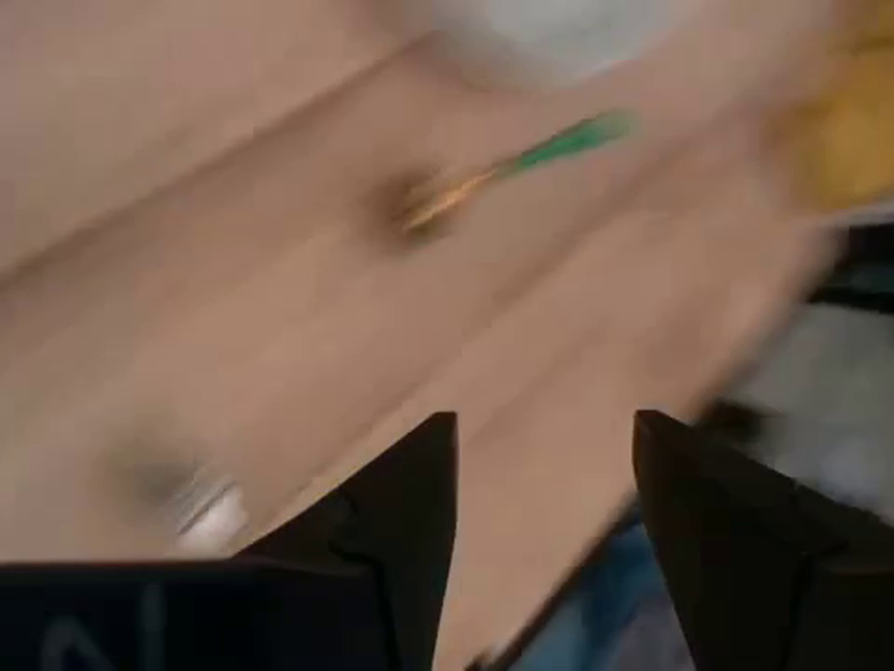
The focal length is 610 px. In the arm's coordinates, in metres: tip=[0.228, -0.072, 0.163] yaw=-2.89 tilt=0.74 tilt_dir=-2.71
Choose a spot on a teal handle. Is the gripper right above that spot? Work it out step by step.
Teal handle: pixel (606, 127)
Spot straight below the gripper: (231, 319)
Offset right in the image ≈ 0.214 m
Offset up in the image ≈ 0.086 m
Image right, in the arm's axes = (cos(yaw), sin(yaw)) = (cos(-2.89), sin(-2.89)) = (-0.969, -0.249)
Image up, in the arm's axes = (-sin(yaw), cos(yaw)) = (0.249, -0.969)
Move = offset right * image right + offset up * image up = 0.214 * (-0.969, -0.249) + 0.086 * (0.249, -0.969) = (-0.186, -0.137) m
Goal = tip + move = (0.228, -0.072) + (-0.186, -0.137) = (0.042, -0.209) m
Length of the move = sqrt((-0.186)^2 + (-0.137)^2) = 0.231 m
Lined up (within 0.02 m)? 0.231 >= 0.02, so no
